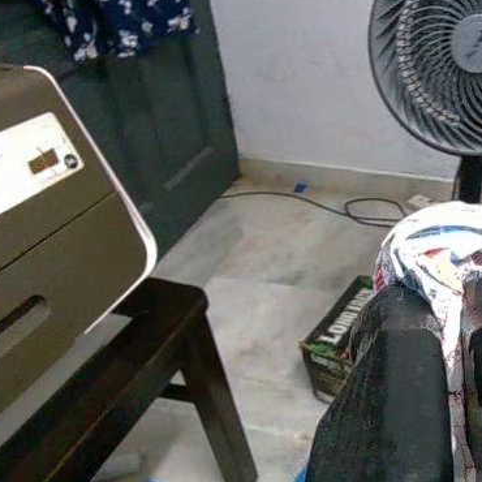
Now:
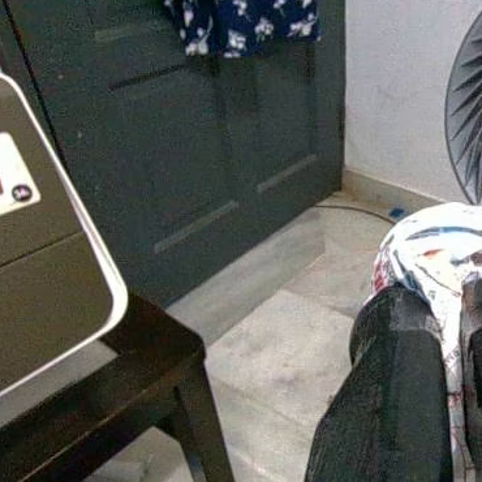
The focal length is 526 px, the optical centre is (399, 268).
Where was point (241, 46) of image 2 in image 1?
[134, 44]
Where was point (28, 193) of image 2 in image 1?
[74, 161]
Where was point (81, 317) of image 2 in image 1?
[125, 266]
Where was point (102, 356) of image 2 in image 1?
[119, 321]
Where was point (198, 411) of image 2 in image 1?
[209, 357]
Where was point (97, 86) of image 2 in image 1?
out of view
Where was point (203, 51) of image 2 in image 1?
[93, 55]
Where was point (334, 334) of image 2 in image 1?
[276, 301]
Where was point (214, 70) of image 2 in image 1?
[101, 75]
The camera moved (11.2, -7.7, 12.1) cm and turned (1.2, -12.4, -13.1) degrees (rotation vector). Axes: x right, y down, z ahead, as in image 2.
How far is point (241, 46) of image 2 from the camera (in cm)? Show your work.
In image 1: (134, 44)
Lens distortion: small
Corrected for the turn = (134, 44) rotated by (-1.2, 12.4, 13.1) degrees = (316, 34)
Shift in x = 316 - 241 = 75 px
Pixels from centre = 316 - 399 = -83 px
Depth = (focal length * move right - pixels from centre * move ahead) / shift = (526 * 11.2 - (-83) * 12.1) / 75 = (5891.2 - (-1004.3)) / 75 = 6895.5 / 75 = 91.9 cm
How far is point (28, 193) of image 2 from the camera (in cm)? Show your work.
In image 1: (74, 161)
Lens distortion: small
Corrected for the turn = (74, 161) rotated by (-1.2, 12.4, 13.1) degrees = (242, 130)
Shift in x = 242 - 28 = 214 px
Pixels from centre = 242 - 399 = -157 px
Depth = (focal length * move right - pixels from centre * move ahead) / shift = (526 * 11.2 - (-157) * 12.1) / 214 = (5891.2 - (-1899.7)) / 214 = 7790.9 / 214 = 36.4 cm
